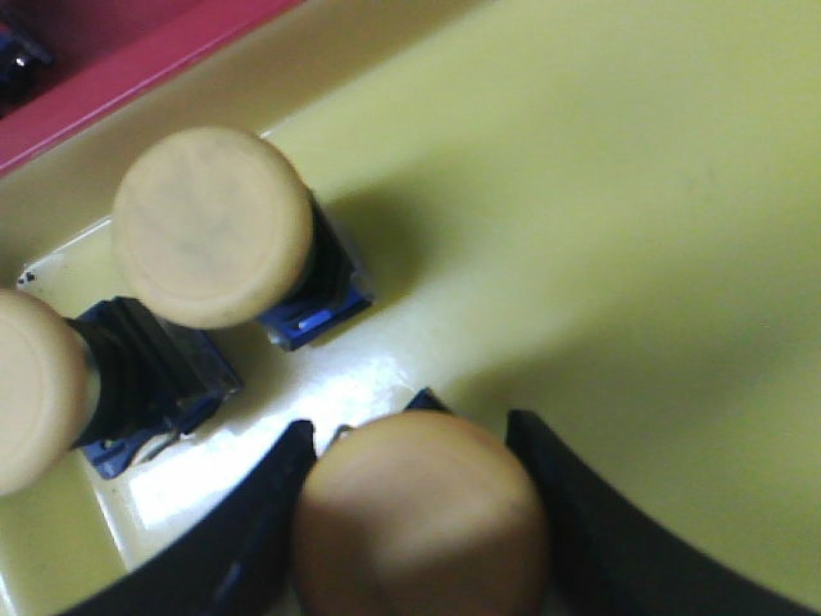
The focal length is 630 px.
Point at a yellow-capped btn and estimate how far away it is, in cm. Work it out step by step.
Location: (46, 384)
Opposite edges: (48, 306), (48, 470)
Size in the image = 470 - 306 = 164 px
True size ~ 3.1 cm
Depth = focal length * true size / size in the image = 630 * 3.1 / 164 = 11.9 cm
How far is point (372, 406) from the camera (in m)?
0.188
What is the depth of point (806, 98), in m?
0.182
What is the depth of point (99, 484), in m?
0.196
